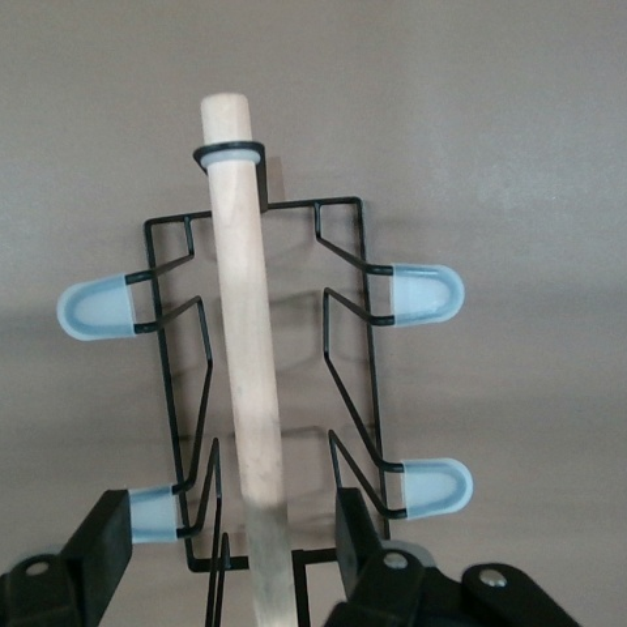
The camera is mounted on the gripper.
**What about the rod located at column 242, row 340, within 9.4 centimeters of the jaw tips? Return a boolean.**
True

